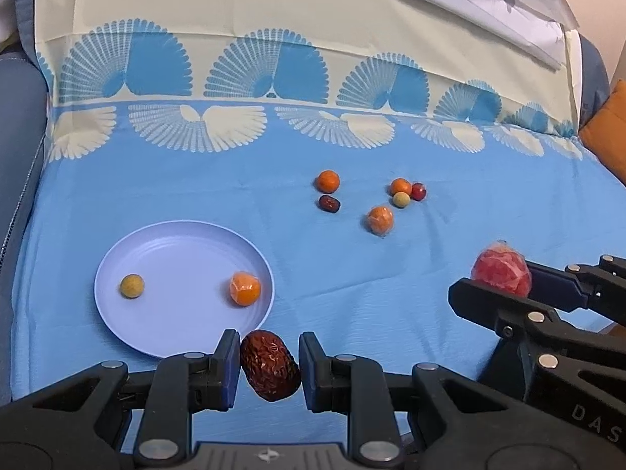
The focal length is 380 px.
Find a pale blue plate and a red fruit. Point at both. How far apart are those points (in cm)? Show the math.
Pale blue plate: at (185, 263), depth ≈ 44.3 cm
Red fruit: at (500, 267), depth ≈ 15.1 cm
Offset in the image plane ≈ 20.9 cm
Depth offset = 44.3 - 15.1 = 29.2 cm
Distance = √(offset in the image plane² + depth offset²) = √(20.9² + 29.2²) = 35.9 cm
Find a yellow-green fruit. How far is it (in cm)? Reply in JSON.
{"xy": [132, 286], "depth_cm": 39.0}
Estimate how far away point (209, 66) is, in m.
0.678
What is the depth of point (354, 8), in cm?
68.6
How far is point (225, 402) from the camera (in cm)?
9.9
